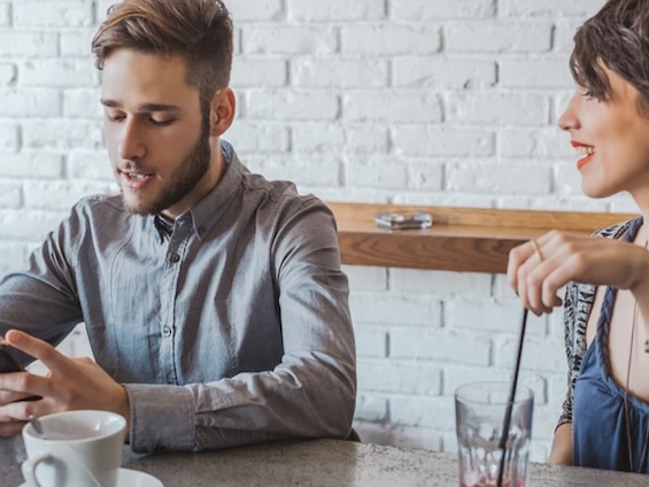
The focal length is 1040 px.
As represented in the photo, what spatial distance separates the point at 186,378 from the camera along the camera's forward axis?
1.50m

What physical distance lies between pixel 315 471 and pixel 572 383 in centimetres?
46

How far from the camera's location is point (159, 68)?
4.81 feet

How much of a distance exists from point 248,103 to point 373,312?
52cm

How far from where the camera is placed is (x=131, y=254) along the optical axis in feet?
5.10

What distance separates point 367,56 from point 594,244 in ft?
3.95

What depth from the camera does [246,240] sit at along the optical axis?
1.51 metres

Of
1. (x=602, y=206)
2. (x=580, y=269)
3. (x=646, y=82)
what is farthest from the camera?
(x=602, y=206)

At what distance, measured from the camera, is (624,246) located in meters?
1.04

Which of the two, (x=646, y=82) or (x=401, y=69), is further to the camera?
(x=401, y=69)

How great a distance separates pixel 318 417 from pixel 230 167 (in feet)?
1.56

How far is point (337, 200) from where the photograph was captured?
2230 millimetres

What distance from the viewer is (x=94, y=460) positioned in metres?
0.94

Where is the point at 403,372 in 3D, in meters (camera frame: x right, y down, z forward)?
(0.17, 0.28, 2.23)

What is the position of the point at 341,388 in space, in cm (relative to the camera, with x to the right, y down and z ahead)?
(2, 18, 127)

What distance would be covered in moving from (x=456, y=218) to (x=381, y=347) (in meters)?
0.33

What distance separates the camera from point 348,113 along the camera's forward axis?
218cm

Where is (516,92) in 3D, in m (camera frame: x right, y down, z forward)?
(0.38, -0.30, 2.07)

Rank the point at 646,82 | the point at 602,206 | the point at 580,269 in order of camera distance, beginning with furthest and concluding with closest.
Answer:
1. the point at 602,206
2. the point at 646,82
3. the point at 580,269

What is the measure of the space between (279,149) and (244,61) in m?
0.20

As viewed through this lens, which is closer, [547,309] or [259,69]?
[547,309]

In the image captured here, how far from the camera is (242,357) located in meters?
1.48
